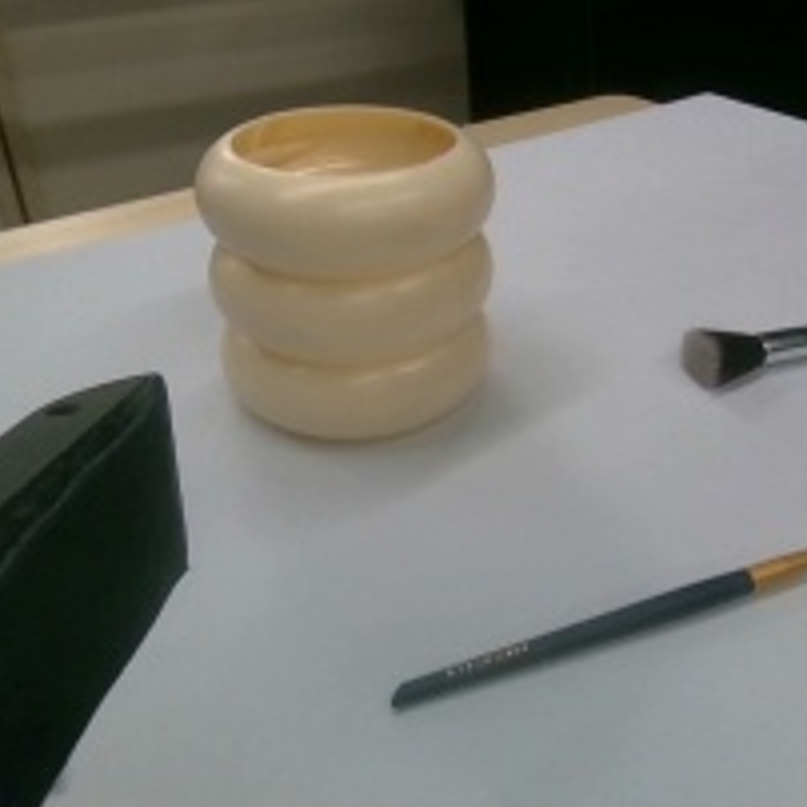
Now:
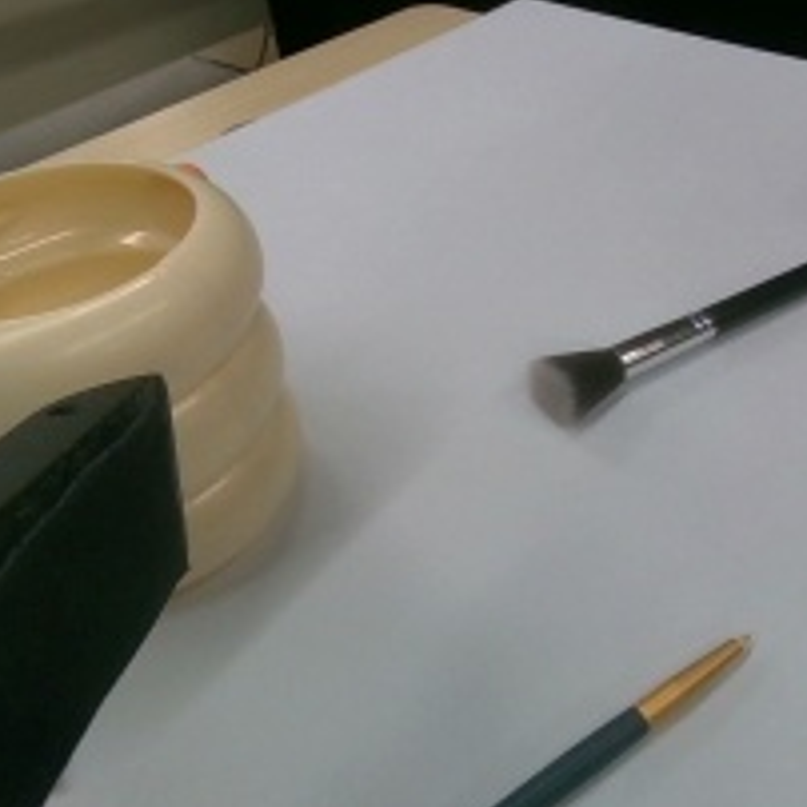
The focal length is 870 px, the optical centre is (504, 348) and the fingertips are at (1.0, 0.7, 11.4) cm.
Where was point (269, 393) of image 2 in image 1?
[474, 304]
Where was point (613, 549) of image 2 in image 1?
[738, 474]
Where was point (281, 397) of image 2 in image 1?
[480, 316]
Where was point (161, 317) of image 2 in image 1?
[414, 202]
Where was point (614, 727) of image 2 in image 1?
[725, 579]
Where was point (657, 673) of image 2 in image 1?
[765, 554]
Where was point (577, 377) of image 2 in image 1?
[724, 346]
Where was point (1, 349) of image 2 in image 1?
[306, 197]
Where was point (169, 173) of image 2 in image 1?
[435, 122]
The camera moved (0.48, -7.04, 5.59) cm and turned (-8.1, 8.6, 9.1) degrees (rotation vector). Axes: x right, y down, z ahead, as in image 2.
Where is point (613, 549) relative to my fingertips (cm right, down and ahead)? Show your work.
Match in image 1: (738, 474)
Lens distortion: small
Without the rotation = (738, 474) rotated by (8.1, -8.6, -9.1) degrees = (608, 322)
Shift in y = 322 - 549 = -227 px
Pixels from centre = 322 - 348 = -26 px
Depth = (focal length · move down - pixels from centre · move ahead) / shift = (870 · (-7.04) - (-26) · 5.59) / (-227) = (-6124.8 - (-145.34)) / (-227) = -5979.46 / (-227) = 26.3 cm
Right of the camera = (x - centre x) · depth / focal length = (613 - 504) · 26.3 / 870 = 3.3 cm
Down from the camera = (y - centre y) · depth / focal length = (549 - 348) · 26.3 / 870 = 6.1 cm
From the fingertips = (right, down, depth) - fingertips = (3.3, 6.1, 26.3) - (1.0, 0.7, 11.4) = (2.3, 5.4, 14.9) cm
Between the fingers? no
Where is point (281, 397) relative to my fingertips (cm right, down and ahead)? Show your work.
Match in image 1: (480, 316)
Lens distortion: small
Without the rotation = (480, 316) rotated by (8.1, -8.6, -9.1) degrees = (332, 205)
Shift in y = 205 - 397 = -192 px
Pixels from centre = 205 - 348 = -143 px
Depth = (focal length · move down - pixels from centre · move ahead) / shift = (870 · (-7.04) - (-143) · 5.59) / (-192) = (-6124.8 - (-799.37)) / (-192) = -5325.43 / (-192) = 27.7 cm
Right of the camera = (x - centre x) · depth / focal length = (281 - 504) · 27.7 / 870 = -7.1 cm
Down from the camera = (y - centre y) · depth / focal length = (397 - 348) · 27.7 / 870 = 1.6 cm
From the fingertips = (right, down, depth) - fingertips = (-7.1, 1.6, 27.7) - (1.0, 0.7, 11.4) = (-8.1, 0.9, 16.3) cm
Between the fingers? no
